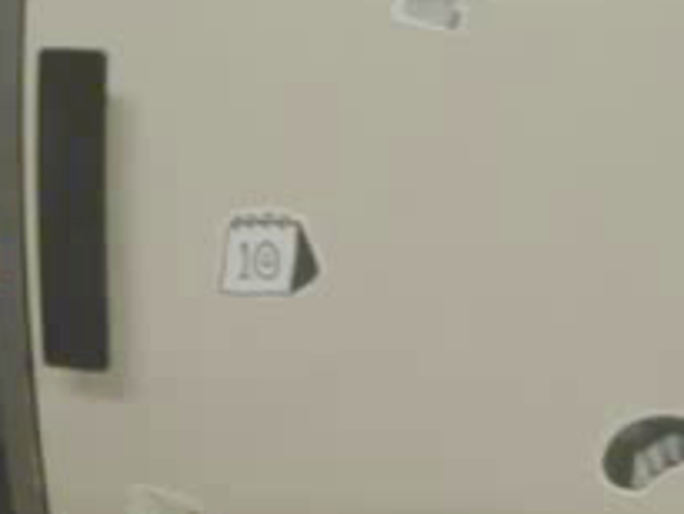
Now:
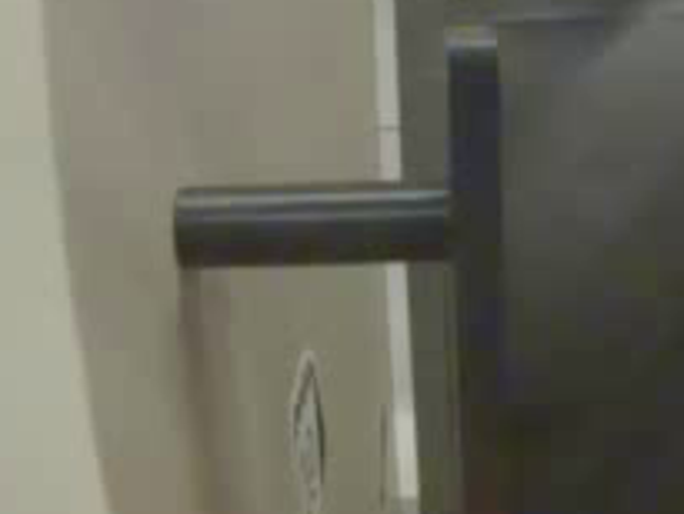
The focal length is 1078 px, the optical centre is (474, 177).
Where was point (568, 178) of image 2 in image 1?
out of view
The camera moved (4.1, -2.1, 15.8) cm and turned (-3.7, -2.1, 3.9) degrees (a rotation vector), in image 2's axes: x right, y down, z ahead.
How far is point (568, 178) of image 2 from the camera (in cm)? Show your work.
Same point in image 1: out of view, so can't triangulate
Depth ≈ 46.7 cm
